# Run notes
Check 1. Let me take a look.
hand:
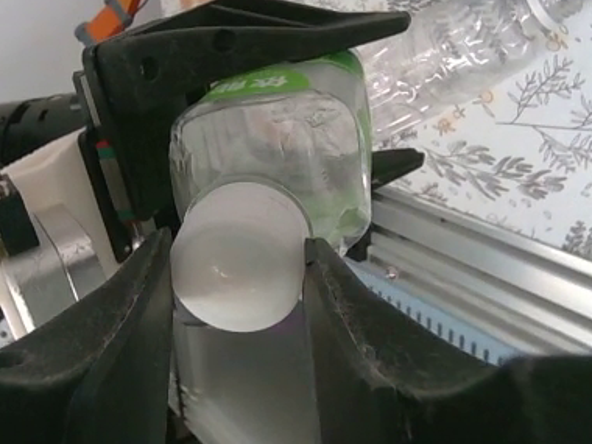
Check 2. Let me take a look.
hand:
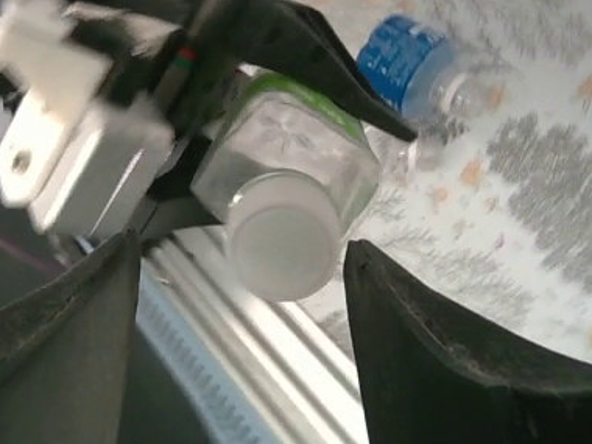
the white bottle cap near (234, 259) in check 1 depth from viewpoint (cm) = 13.9
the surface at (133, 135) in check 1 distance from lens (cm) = 19.6
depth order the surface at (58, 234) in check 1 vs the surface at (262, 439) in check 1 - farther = surface at (262, 439) in check 1
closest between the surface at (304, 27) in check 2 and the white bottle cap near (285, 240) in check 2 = white bottle cap near (285, 240) in check 2
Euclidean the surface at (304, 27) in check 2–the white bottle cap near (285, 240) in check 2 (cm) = 9.0
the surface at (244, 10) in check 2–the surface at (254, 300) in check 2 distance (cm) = 35.9
